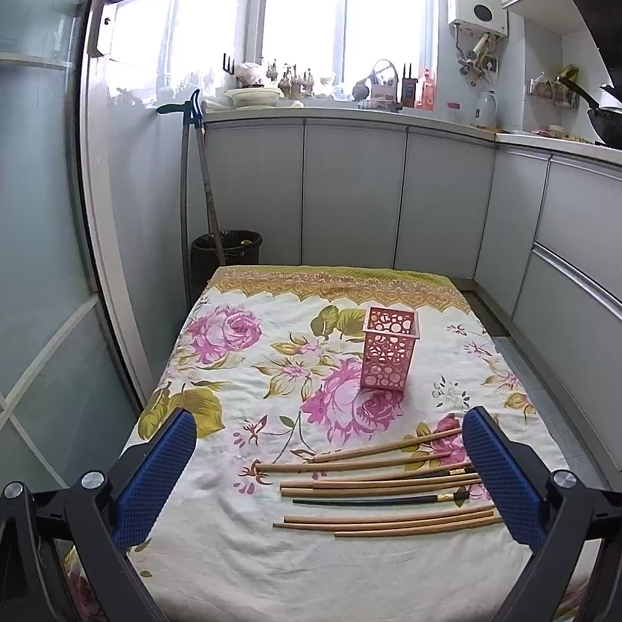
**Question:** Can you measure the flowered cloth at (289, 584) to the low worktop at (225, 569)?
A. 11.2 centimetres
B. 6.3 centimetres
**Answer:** B

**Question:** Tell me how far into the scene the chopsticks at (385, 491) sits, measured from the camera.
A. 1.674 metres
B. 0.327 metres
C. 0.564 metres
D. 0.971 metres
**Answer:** B

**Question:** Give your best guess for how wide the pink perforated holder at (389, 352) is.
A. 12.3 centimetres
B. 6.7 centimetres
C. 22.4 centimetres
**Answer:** B

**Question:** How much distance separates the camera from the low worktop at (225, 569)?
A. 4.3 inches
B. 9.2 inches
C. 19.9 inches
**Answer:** B

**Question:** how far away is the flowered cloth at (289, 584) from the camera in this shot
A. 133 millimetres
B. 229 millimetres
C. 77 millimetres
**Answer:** B

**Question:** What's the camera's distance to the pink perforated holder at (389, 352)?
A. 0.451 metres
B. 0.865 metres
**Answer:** A

